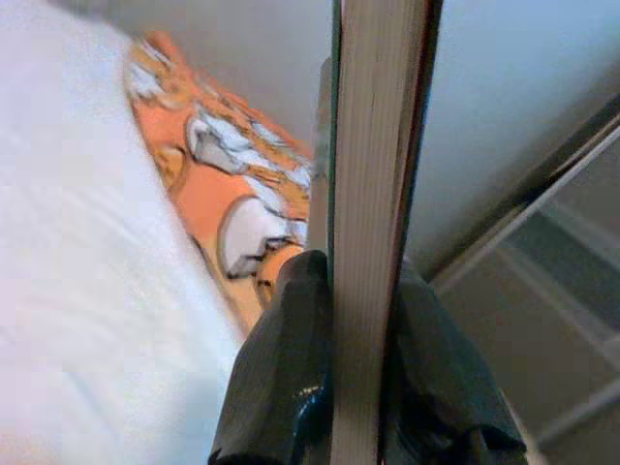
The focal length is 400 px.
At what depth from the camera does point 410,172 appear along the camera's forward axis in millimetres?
66

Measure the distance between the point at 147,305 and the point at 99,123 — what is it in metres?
0.298

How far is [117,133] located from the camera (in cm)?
52.2

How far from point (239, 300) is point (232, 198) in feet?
0.427

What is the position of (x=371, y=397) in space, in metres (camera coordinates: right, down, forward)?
(0.011, 0.031, 0.074)

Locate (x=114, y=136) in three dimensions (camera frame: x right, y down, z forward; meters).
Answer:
(-0.258, -0.129, 0.512)

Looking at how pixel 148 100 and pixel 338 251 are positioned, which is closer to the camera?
pixel 338 251

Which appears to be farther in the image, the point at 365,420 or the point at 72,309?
the point at 72,309

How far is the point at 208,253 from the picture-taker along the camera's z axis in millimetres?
457

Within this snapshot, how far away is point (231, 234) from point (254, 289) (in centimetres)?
7.4

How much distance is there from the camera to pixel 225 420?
2.37 inches

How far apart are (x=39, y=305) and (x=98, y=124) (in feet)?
1.025

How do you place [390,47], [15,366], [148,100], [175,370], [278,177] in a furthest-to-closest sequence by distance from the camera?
[278,177] > [148,100] > [175,370] > [15,366] > [390,47]

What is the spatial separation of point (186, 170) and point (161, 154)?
5.7 cm

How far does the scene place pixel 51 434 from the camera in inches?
8.77

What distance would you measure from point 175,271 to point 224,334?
0.082m

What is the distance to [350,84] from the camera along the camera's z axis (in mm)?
67

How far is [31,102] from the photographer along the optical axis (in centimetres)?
44.2

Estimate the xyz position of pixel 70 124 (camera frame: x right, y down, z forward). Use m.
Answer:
(-0.287, -0.131, 0.464)

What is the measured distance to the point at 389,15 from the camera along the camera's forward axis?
0.203 ft

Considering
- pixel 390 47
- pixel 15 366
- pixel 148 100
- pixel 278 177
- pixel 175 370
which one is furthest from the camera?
pixel 278 177

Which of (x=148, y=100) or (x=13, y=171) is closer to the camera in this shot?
(x=13, y=171)

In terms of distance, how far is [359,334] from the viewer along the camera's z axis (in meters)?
0.072
